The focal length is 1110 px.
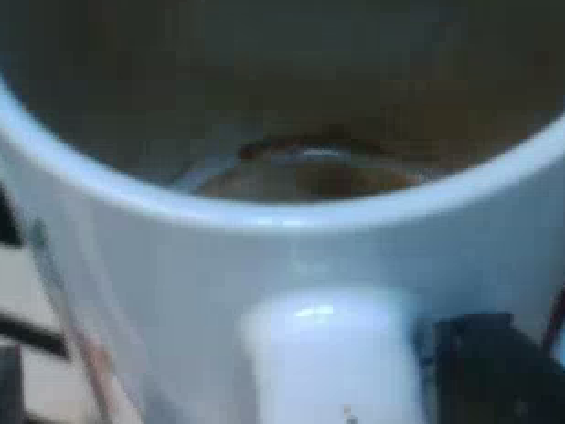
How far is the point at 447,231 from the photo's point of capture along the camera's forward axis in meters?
0.115

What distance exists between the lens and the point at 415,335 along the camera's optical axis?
118 millimetres

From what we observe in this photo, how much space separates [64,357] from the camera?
0.202 m

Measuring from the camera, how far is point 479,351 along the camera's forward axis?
0.364ft

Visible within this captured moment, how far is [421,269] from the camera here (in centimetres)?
11.9

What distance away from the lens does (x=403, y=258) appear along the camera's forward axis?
11.6 centimetres

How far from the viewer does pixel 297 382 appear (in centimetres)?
11.0

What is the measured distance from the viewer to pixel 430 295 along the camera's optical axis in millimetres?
123

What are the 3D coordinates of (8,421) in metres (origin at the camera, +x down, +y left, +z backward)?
(0.021, 0.028, -0.115)

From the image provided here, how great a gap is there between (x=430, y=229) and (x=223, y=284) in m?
0.022

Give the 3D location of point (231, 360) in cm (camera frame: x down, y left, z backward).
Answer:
(1.7, 0.6, -12.9)

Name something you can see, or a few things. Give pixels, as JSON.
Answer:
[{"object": "mug", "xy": [315, 10]}]
